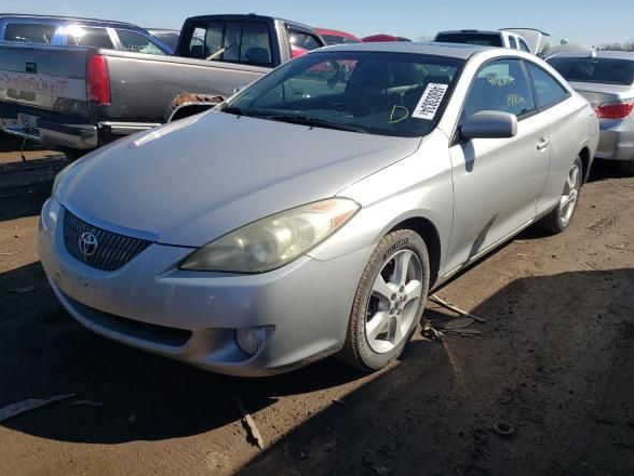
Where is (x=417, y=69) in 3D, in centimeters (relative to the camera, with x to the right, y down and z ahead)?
(63, -105, 352)

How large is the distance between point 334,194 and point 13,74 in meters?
4.46

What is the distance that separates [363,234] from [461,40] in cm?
964

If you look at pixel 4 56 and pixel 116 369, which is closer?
pixel 116 369

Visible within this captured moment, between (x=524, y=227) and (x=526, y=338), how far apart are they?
1159 millimetres

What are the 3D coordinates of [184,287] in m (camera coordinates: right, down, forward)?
(-0.52, 0.19, 2.20)

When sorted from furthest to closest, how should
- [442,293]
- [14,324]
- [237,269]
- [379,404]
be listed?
[442,293]
[14,324]
[379,404]
[237,269]

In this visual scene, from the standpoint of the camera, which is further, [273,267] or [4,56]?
[4,56]

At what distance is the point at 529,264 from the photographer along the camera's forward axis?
14.3ft

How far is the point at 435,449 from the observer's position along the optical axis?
7.68 feet

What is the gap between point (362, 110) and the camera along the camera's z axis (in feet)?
11.1

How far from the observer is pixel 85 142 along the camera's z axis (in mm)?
4763

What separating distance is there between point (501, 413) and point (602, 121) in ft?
17.4

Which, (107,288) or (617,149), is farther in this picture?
(617,149)

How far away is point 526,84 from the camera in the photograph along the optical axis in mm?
4158

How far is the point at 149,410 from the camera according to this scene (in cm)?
252

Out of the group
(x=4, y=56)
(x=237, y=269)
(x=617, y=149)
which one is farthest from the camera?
(x=617, y=149)

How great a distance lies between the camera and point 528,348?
124 inches

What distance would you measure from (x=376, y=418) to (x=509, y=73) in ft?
8.73

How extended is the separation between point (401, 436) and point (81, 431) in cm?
137

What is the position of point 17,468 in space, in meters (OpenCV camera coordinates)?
(-1.17, 0.90, 2.16)

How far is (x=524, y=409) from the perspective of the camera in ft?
8.58

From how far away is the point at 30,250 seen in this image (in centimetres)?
424
